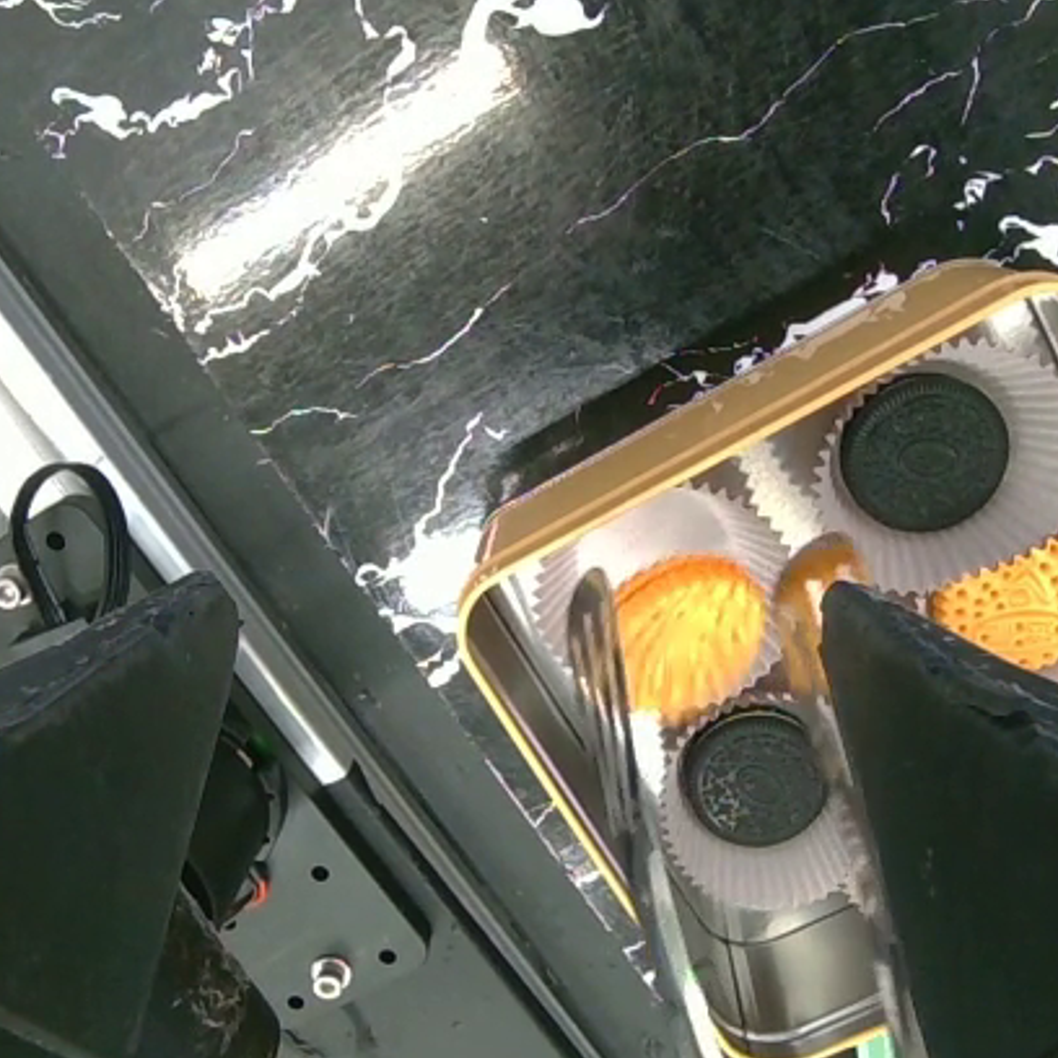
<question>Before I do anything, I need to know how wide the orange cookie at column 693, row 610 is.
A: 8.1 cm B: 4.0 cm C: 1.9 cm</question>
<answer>B</answer>
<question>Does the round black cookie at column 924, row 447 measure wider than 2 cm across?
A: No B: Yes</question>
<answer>B</answer>
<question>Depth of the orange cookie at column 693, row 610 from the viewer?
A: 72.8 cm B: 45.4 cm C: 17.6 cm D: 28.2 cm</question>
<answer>D</answer>
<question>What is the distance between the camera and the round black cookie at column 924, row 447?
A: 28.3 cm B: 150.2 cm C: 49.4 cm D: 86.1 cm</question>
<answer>A</answer>
